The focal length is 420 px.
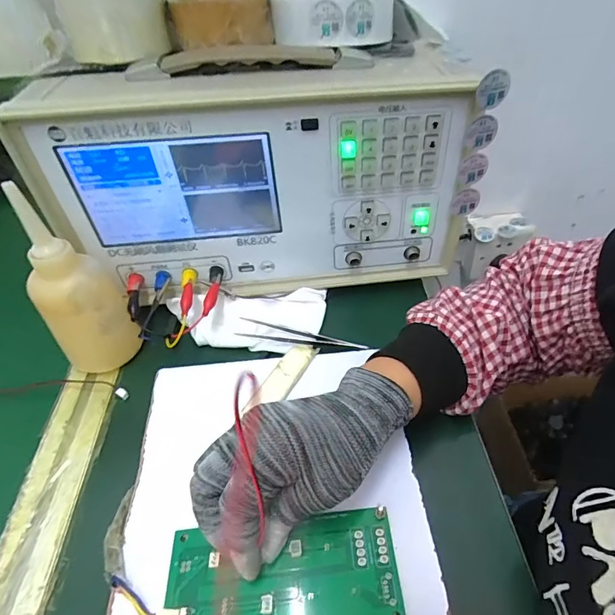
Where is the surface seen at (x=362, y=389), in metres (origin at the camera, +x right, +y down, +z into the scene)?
(0.037, 0.055, 0.278)

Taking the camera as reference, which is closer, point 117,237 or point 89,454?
point 89,454

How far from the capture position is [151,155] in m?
0.339

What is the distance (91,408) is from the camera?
0.367 metres

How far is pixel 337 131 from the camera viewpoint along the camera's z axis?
333mm

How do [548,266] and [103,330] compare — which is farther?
[103,330]

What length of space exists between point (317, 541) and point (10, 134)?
0.347 metres

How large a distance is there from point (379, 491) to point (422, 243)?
9.28 inches

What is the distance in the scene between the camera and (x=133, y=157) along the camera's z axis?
1.115 ft

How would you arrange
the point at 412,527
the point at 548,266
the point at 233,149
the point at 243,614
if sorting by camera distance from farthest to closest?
the point at 233,149 → the point at 548,266 → the point at 412,527 → the point at 243,614

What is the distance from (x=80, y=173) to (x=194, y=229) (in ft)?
0.305

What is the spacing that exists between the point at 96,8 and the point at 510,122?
0.443 m

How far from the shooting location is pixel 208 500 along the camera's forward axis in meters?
0.240

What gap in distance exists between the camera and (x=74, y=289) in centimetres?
34.1

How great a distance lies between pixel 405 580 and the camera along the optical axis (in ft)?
0.798

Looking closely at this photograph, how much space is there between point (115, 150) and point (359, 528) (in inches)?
12.71

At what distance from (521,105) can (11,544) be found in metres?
0.625

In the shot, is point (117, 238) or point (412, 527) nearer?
point (412, 527)

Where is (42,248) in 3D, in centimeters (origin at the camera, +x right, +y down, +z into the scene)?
(-19.2, -4.2, 32.6)

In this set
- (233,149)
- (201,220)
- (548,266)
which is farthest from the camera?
(201,220)

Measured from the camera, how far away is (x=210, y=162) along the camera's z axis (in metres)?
0.346

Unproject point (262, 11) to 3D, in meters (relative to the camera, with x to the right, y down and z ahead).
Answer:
(-0.036, -0.247, 0.363)

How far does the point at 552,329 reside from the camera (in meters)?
0.302
